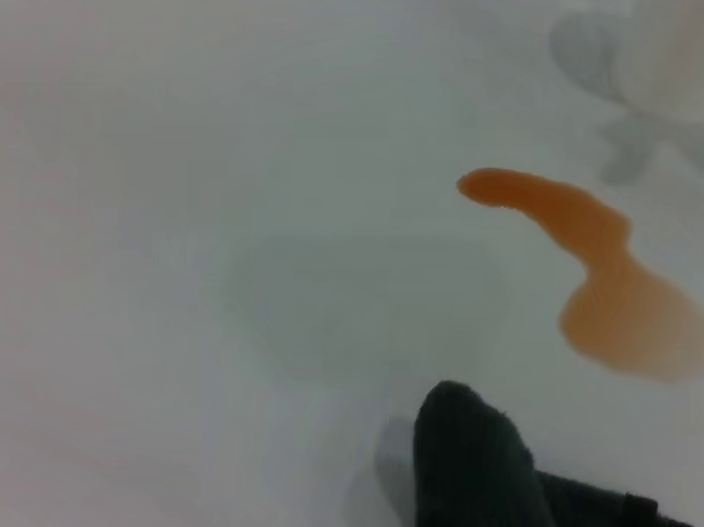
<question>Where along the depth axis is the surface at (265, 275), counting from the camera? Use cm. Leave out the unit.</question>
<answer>32.0</answer>
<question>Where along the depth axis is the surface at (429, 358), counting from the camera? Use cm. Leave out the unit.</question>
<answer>31.0</answer>
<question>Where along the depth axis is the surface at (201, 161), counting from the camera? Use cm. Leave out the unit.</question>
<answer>34.9</answer>
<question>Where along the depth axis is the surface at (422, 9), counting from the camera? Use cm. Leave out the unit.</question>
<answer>43.9</answer>
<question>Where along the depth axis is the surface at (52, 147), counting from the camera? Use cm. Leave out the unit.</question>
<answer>33.9</answer>
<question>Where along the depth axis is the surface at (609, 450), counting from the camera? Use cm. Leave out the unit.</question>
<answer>29.9</answer>
